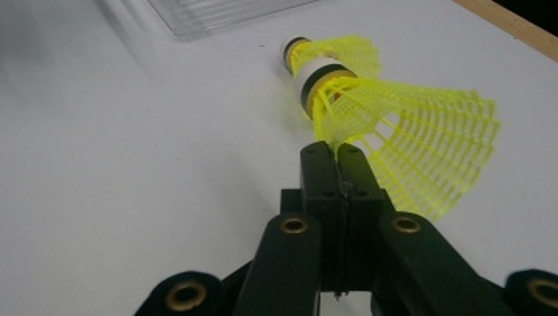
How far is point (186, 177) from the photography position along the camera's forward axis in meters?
0.210

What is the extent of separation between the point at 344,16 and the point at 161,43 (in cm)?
17.6

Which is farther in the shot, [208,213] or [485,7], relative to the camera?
[485,7]

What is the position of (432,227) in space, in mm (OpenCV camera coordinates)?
(32, 14, 69)

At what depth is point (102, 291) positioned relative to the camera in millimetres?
170

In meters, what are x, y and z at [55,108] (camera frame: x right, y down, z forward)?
(-0.149, -0.033, 0.235)

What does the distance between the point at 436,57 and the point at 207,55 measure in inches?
8.15

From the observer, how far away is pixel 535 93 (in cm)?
28.3

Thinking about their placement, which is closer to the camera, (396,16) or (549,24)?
(396,16)

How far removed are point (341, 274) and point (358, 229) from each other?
1.2 cm

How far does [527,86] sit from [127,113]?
0.331 meters

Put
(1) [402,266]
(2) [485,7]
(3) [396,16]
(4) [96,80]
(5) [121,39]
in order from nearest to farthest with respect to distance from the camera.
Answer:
(1) [402,266], (4) [96,80], (5) [121,39], (3) [396,16], (2) [485,7]

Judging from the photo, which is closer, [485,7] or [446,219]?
[446,219]

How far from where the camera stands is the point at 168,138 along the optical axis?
8.94 inches

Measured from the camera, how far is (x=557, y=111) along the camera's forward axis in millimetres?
271

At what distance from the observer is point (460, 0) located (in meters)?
0.407

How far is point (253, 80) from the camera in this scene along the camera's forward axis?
10.47 inches

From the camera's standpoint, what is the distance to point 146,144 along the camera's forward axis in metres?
0.222

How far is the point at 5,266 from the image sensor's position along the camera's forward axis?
0.570ft

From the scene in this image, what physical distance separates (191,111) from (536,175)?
0.816ft

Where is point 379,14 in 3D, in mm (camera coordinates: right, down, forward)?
(103, -148, 340)

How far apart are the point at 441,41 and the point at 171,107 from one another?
25.9 centimetres

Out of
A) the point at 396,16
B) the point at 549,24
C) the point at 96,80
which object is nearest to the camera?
the point at 96,80
